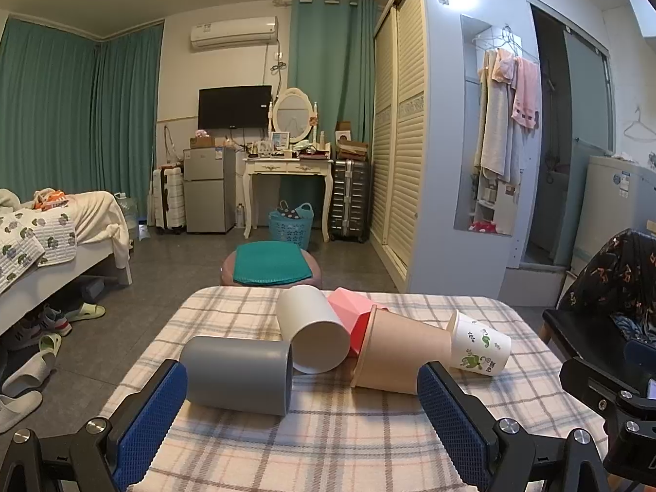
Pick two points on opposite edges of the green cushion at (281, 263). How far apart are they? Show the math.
Actual size ≈ 18.4 cm
Opposite edges: (235, 263), (307, 263)
Size in the image = 307 − 235 = 72 px
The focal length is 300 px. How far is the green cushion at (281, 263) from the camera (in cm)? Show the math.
Depth = focal length × actual size ÷ size in the image = 300 × 18.4 ÷ 72 = 76.7 cm
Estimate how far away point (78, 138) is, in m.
2.447
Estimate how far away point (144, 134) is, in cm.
273.0
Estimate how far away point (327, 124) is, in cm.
253.5
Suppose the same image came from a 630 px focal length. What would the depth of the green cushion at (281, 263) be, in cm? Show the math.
Depth = focal length × actual size ÷ size in the image = 630 × 18.4 ÷ 72 = 161.0 cm
